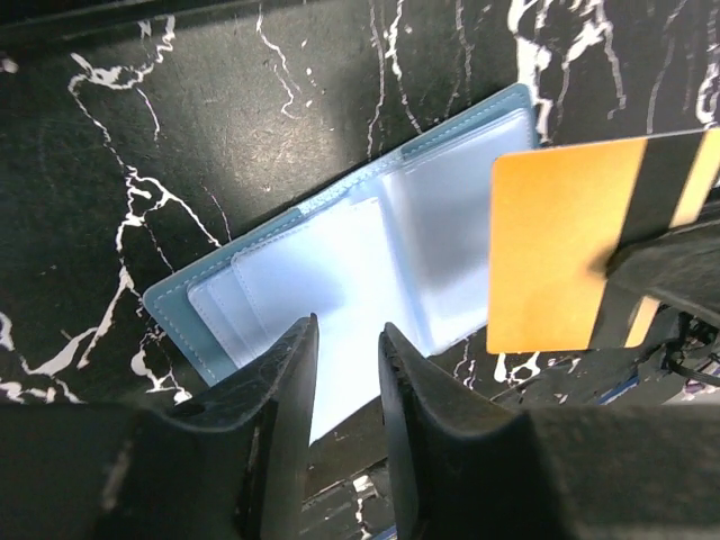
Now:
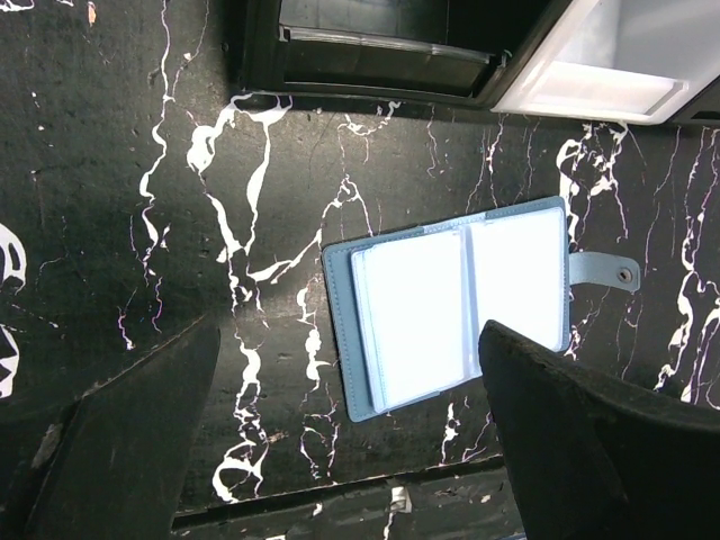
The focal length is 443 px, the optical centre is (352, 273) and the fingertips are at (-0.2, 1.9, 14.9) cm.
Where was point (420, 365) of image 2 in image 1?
[348, 379]
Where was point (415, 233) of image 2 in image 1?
[289, 221]
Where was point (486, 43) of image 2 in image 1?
out of view
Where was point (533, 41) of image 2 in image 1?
out of view
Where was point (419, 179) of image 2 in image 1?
[270, 129]
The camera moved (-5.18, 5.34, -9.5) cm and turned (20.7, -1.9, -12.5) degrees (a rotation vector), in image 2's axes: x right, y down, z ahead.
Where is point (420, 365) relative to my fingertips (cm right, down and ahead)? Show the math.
Match in image 1: (348, 379)
Lens distortion: small
Corrected for the turn = (348, 379) rotated by (-20.7, 1.9, 12.5) degrees = (317, 569)
Disparity in y = 569 − 365 = 204 px
Pixels from centre = 569 − 273 = 296 px
Depth = (focal length × move down − pixels from centre × move ahead) ÷ disparity = (443 × 5.34 − 296 × (-9.5)) ÷ 204 = (2365.62 − (-2812)) ÷ 204 = 5177.62 ÷ 204 = 25.4 cm
Right of the camera = (x − centre x) × depth ÷ focal length = (420 − 352) × 25.4 ÷ 443 = 3.9 cm
Down from the camera = (y − centre y) × depth ÷ focal length = (365 − 273) × 25.4 ÷ 443 = 5.3 cm
Offset = (right, down, depth) − fingertips = (3.9, 5.3, 25.4) − (-0.2, 1.9, 14.9) = (4.1, 3.4, 10.5) cm
Would closing now pinch that exact spot? no
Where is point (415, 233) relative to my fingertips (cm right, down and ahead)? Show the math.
Match in image 1: (289, 221)
Lens distortion: small
Corrected for the turn = (289, 221) rotated by (-20.7, 1.9, 12.5) degrees = (298, 371)
Disparity in y = 371 − 233 = 138 px
Pixels from centre = 371 − 273 = 98 px
Depth = (focal length × move down − pixels from centre × move ahead) ÷ disparity = (443 × 5.34 − 98 × (-9.5)) ÷ 138 = (2365.62 − (-931)) ÷ 138 = 3296.62 ÷ 138 = 23.9 cm
Right of the camera = (x − centre x) × depth ÷ focal length = (415 − 352) × 23.9 ÷ 443 = 3.4 cm
Down from the camera = (y − centre y) × depth ÷ focal length = (233 − 273) × 23.9 ÷ 443 = -2.2 cm
Offset = (right, down, depth) − fingertips = (3.4, -2.2, 23.9) − (-0.2, 1.9, 14.9) = (3.6, -4.1, 9.0) cm
Would closing now pinch that exact spot? no
